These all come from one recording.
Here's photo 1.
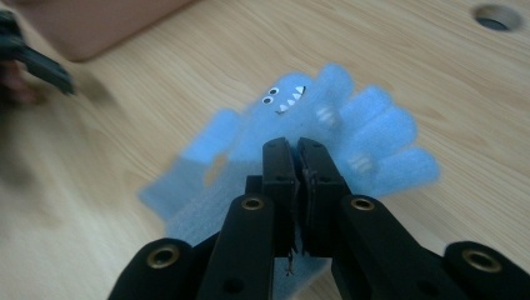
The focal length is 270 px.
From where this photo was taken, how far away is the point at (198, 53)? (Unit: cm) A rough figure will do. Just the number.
29
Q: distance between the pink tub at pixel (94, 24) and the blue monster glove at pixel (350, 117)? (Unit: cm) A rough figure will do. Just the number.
27
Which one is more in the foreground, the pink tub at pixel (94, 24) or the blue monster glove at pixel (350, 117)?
blue monster glove
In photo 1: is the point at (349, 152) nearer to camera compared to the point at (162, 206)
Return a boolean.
true
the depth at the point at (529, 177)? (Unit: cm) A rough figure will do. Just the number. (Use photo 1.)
20
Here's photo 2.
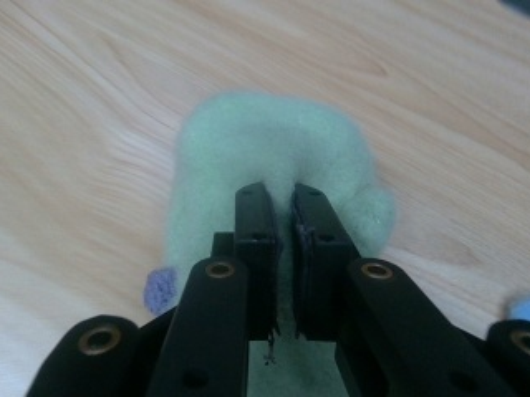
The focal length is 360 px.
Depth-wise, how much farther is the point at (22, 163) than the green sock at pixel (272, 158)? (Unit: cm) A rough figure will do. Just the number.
4
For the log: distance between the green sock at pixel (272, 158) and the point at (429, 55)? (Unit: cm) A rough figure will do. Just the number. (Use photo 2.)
13
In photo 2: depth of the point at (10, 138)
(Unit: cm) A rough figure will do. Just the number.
14
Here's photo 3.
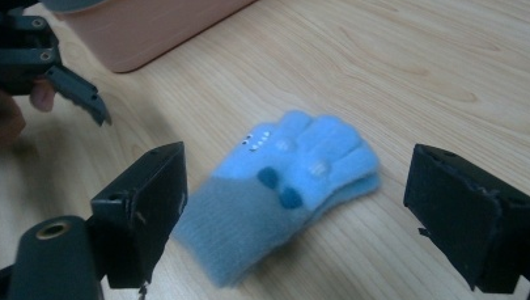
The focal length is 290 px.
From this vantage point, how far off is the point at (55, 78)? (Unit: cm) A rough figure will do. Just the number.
16
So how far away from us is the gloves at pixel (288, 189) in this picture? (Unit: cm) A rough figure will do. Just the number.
17
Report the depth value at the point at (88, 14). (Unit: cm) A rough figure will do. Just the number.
23
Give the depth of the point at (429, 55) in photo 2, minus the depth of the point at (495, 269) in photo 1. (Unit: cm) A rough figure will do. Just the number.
13
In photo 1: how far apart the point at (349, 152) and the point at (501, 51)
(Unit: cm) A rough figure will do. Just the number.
26
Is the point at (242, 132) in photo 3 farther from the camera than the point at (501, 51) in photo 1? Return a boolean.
false
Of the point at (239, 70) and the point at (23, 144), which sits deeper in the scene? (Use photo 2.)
point at (239, 70)
